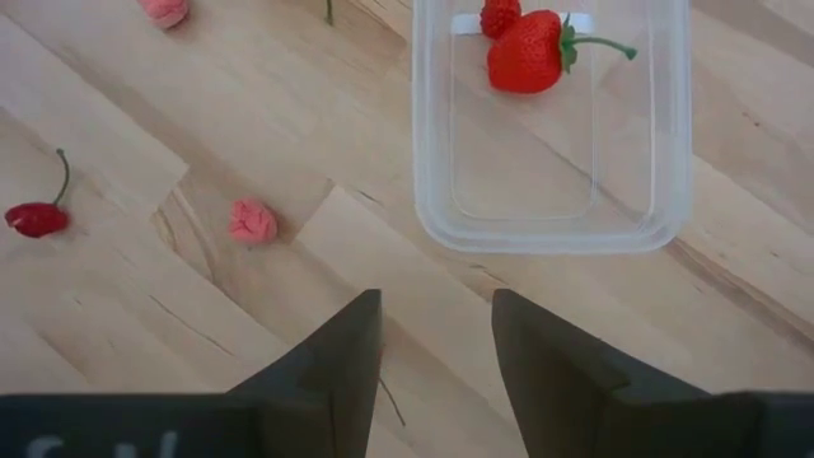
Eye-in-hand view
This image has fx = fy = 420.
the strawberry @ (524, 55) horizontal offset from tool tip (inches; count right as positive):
2
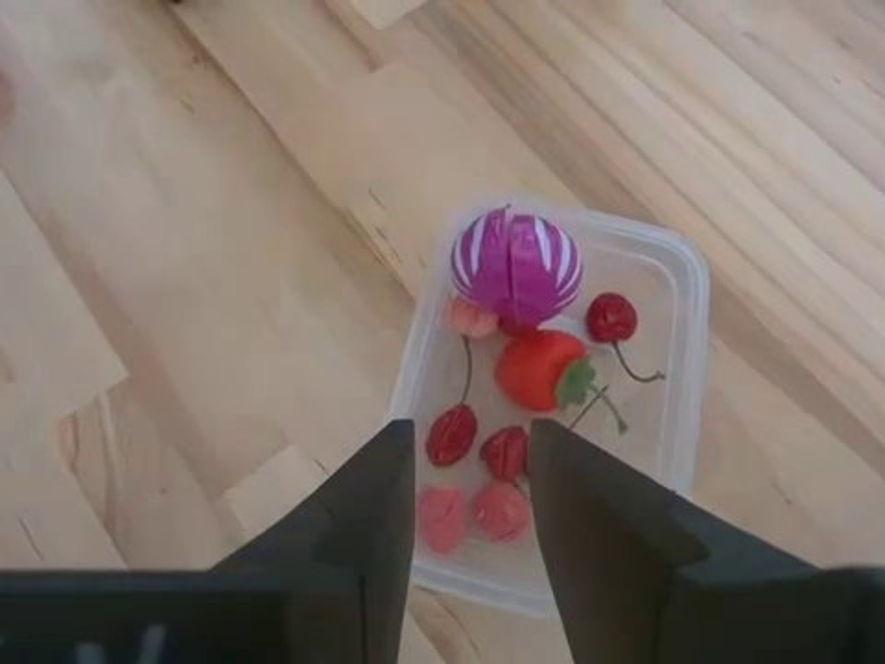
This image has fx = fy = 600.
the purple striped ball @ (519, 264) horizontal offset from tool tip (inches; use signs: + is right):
1
